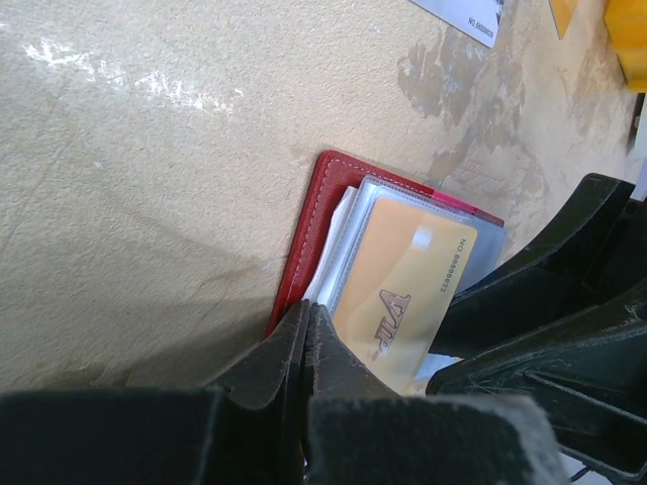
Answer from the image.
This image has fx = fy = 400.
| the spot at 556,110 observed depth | 0.28 metres |
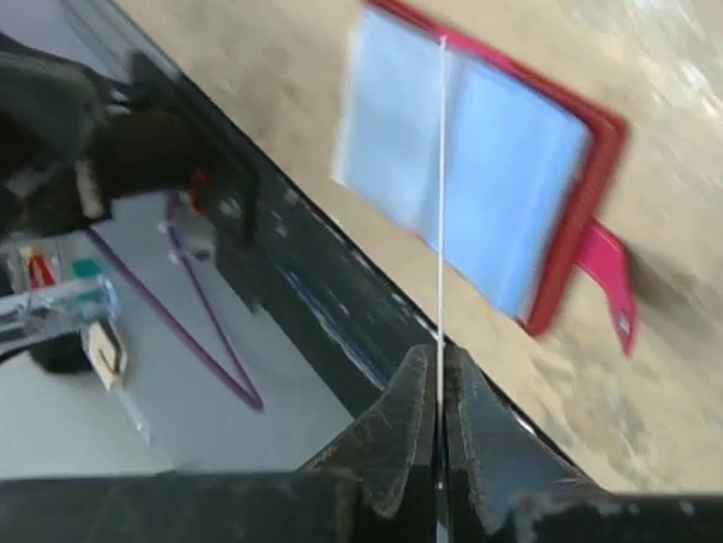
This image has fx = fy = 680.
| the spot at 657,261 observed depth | 0.24 metres |
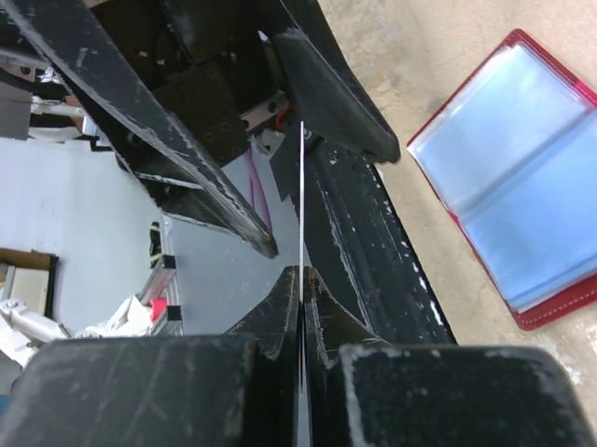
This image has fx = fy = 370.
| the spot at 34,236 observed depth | 2.27 metres |
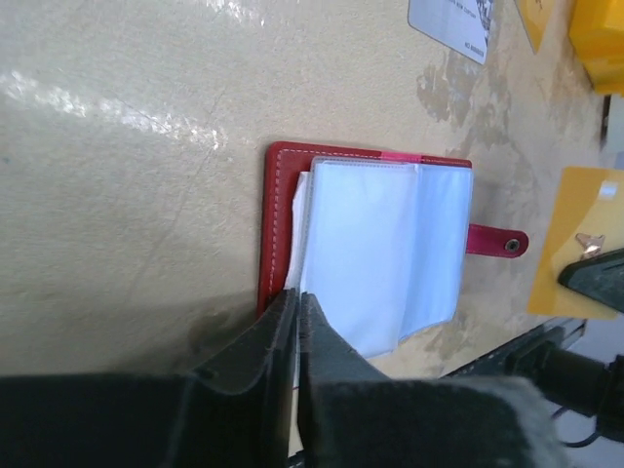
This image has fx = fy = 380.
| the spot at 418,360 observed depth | 0.25 metres |
